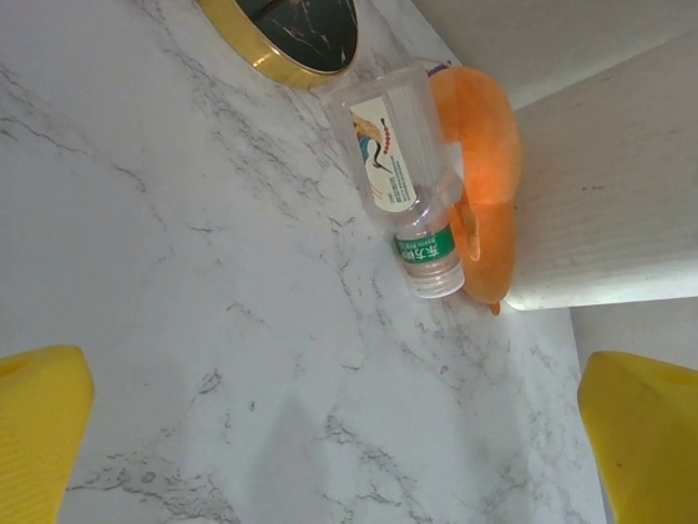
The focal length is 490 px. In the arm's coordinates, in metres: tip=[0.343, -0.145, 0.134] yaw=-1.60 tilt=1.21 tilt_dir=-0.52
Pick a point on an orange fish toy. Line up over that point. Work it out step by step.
Orange fish toy: pixel (491, 156)
Spot straight below the gripper: (53, 404)
Offset right in the image ≈ 0.235 m
Offset up in the image ≈ 0.191 m
Image right, in the arm's axes = (cos(yaw), sin(yaw)) = (cos(-1.60), sin(-1.60)) = (-0.029, -1.000)
Image up, in the arm's axes = (-sin(yaw), cos(yaw)) = (1.000, -0.029)
Move = offset right · image right + offset up · image up = 0.235 · (-0.029, -1.000) + 0.191 · (1.000, -0.029) = (0.184, -0.241) m
New position = tip + move = (0.343, -0.145) + (0.184, -0.241) = (0.527, -0.386) m
Distance to move = √(0.184² + (-0.241)²) = 0.303 m
Lined up before moving (within 0.02 m)? 0.303 ≥ 0.02, so no
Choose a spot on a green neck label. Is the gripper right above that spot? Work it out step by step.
Green neck label: pixel (426, 246)
Spot straight below the gripper: (53, 404)
Offset right in the image ≈ 0.210 m
Offset up in the image ≈ 0.121 m
Image right, in the arm's axes = (cos(yaw), sin(yaw)) = (cos(-1.60), sin(-1.60)) = (-0.029, -1.000)
Image up, in the arm's axes = (-sin(yaw), cos(yaw)) = (1.000, -0.029)
Move = offset right · image right + offset up · image up = 0.210 · (-0.029, -1.000) + 0.121 · (1.000, -0.029) = (0.115, -0.214) m
New position = tip + move = (0.343, -0.145) + (0.115, -0.214) = (0.458, -0.359) m
Distance to move = √(0.115² + (-0.214)²) = 0.243 m
Lined up (within 0.02 m)? 0.243 ≥ 0.02, so no
